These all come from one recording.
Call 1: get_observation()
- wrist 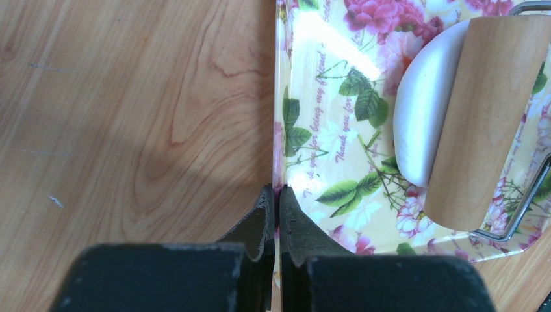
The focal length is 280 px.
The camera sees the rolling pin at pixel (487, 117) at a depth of 13.1 cm.
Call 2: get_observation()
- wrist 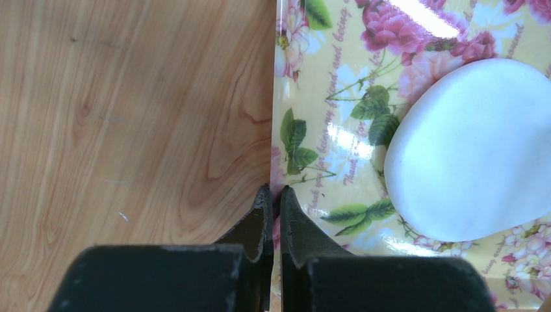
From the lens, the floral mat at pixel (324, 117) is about 13.5 cm away.
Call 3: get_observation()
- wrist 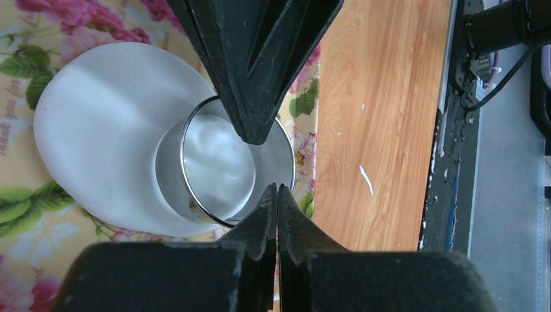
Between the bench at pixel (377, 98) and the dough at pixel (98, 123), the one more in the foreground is the dough.
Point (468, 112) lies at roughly 41.5 cm from the camera.
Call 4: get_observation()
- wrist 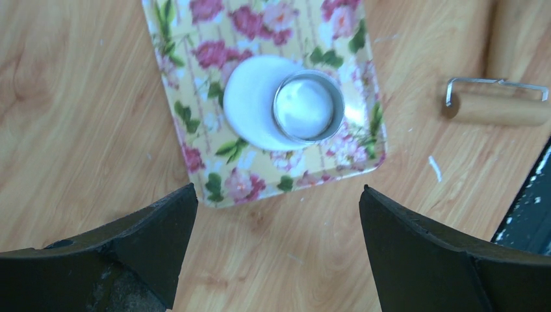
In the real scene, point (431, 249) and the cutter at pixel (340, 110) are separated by 22.1 cm, point to point.
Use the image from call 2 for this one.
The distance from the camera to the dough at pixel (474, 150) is 13.5 cm.
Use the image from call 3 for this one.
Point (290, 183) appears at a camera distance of 17.8 cm.
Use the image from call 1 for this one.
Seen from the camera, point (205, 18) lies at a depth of 11.9 cm.
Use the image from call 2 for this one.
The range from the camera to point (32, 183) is 14.9 cm.
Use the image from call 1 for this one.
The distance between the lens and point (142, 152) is 12.9 cm.
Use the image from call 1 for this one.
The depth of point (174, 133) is 13.0 cm.
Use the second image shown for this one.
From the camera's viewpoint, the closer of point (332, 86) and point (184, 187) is point (332, 86).
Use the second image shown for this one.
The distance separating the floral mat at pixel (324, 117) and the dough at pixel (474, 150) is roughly 7.5 cm.
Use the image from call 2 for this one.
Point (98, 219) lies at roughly 16.0 cm from the camera.
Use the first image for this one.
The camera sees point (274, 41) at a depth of 13.1 cm.
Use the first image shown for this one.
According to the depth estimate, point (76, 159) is 12.2 cm from the camera.
